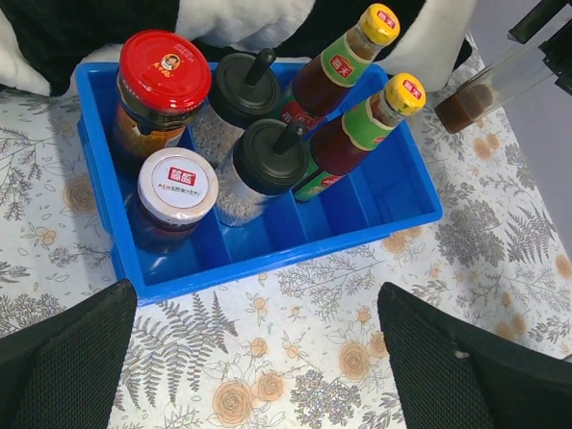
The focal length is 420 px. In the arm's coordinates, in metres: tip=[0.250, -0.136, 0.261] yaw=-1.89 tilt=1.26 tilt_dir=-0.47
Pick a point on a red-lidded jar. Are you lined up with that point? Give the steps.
Red-lidded jar: pixel (164, 76)
Where the gripper would land, going straight down: (139, 347)
Offset right in the image ≈ -0.025 m, after correcting for the viewing angle (in raw pixels, the point is right of the landing spot)
Offset up in the image ≈ 0.172 m
Image right, in the arm's axes = (cos(yaw), sin(yaw)) = (cos(-1.89), sin(-1.89)) = (-0.314, -0.949)
Image up, in the arm's axes = (-sin(yaw), cos(yaw)) = (0.949, -0.314)
Move = offset right * image right + offset up * image up = -0.025 * (-0.314, -0.949) + 0.172 * (0.949, -0.314) = (0.171, -0.030) m
Goal = tip + move = (0.250, -0.136) + (0.171, -0.030) = (0.421, -0.166) m
Length of the move = sqrt(0.171^2 + (-0.030)^2) = 0.174 m
Lined up (within 0.02 m)? 0.174 >= 0.02, so no
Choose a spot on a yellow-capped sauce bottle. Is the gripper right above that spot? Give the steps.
Yellow-capped sauce bottle: pixel (325, 79)
Where the gripper would land, going straight down: (139, 347)
Offset right in the image ≈ 0.120 m
Offset up in the image ≈ 0.231 m
Image right, in the arm's axes = (cos(yaw), sin(yaw)) = (cos(-1.89), sin(-1.89)) = (-0.314, -0.949)
Image up, in the arm's axes = (-sin(yaw), cos(yaw)) = (0.949, -0.314)
Move = offset right * image right + offset up * image up = 0.120 * (-0.314, -0.949) + 0.231 * (0.949, -0.314) = (0.182, -0.186) m
Goal = tip + move = (0.250, -0.136) + (0.182, -0.186) = (0.432, -0.322) m
Length of the move = sqrt(0.182^2 + (-0.186)^2) = 0.260 m
Lined up (within 0.02 m)? 0.260 >= 0.02, so no
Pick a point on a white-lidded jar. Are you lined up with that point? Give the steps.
White-lidded jar: pixel (178, 187)
Where the gripper would land, going straight down: (139, 347)
Offset right in the image ≈ 0.001 m
Offset up in the image ≈ 0.110 m
Image right, in the arm's axes = (cos(yaw), sin(yaw)) = (cos(-1.89), sin(-1.89)) = (-0.314, -0.949)
Image up, in the arm's axes = (-sin(yaw), cos(yaw)) = (0.949, -0.314)
Move = offset right * image right + offset up * image up = 0.001 * (-0.314, -0.949) + 0.110 * (0.949, -0.314) = (0.104, -0.035) m
Goal = tip + move = (0.250, -0.136) + (0.104, -0.035) = (0.354, -0.171) m
Length of the move = sqrt(0.104^2 + (-0.035)^2) = 0.110 m
Lined up (within 0.02 m)? 0.110 >= 0.02, so no
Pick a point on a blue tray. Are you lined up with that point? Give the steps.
Blue tray: pixel (382, 201)
Where the gripper would land, going straight down: (139, 347)
Offset right in the image ≈ 0.276 m
Offset up in the image ≈ 0.187 m
Image right, in the arm's axes = (cos(yaw), sin(yaw)) = (cos(-1.89), sin(-1.89)) = (-0.314, -0.949)
Image up, in the arm's axes = (-sin(yaw), cos(yaw)) = (0.949, -0.314)
Move = offset right * image right + offset up * image up = 0.276 * (-0.314, -0.949) + 0.187 * (0.949, -0.314) = (0.091, -0.321) m
Goal = tip + move = (0.250, -0.136) + (0.091, -0.321) = (0.341, -0.457) m
Length of the move = sqrt(0.091^2 + (-0.321)^2) = 0.334 m
Lined up (within 0.02 m)? 0.334 >= 0.02, so no
